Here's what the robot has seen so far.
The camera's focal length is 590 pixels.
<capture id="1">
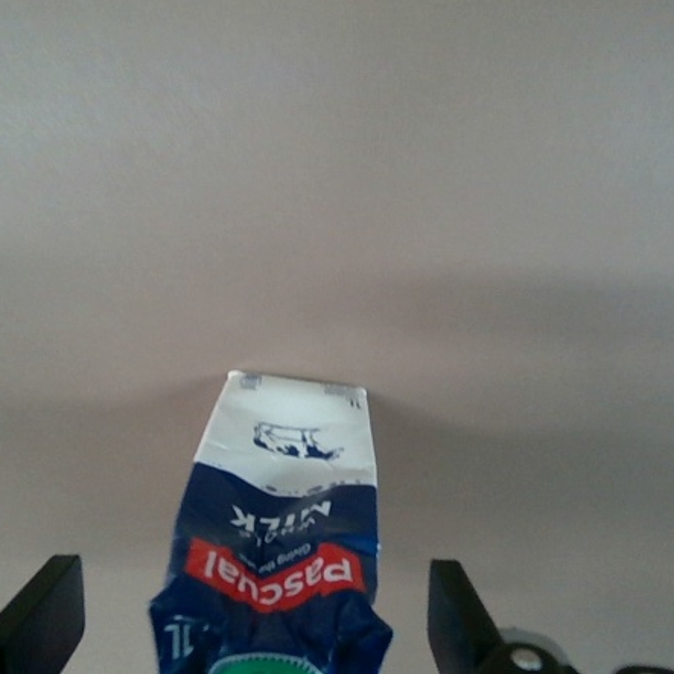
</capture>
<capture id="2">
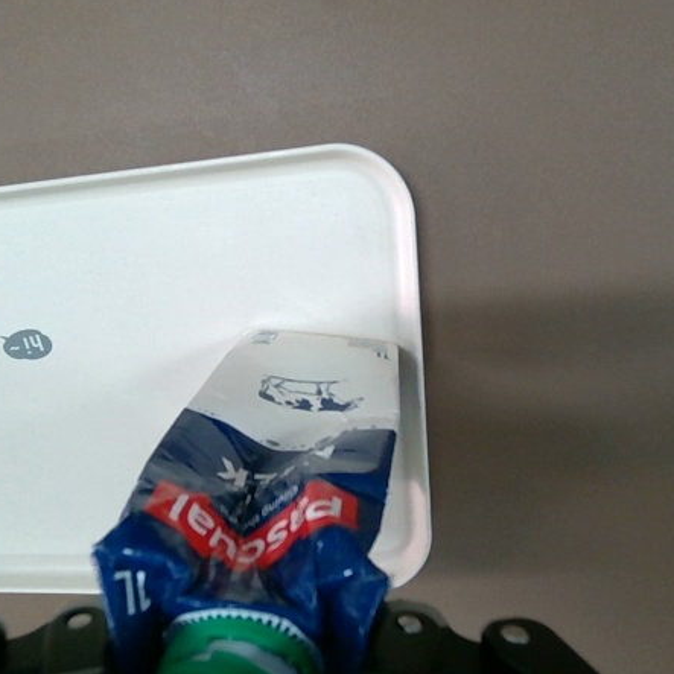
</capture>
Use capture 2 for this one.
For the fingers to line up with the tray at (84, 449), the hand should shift 105 millimeters to the left.
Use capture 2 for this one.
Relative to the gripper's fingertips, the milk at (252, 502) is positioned 1 millimeter to the left, 31 millimeters up and 27 millimeters back.
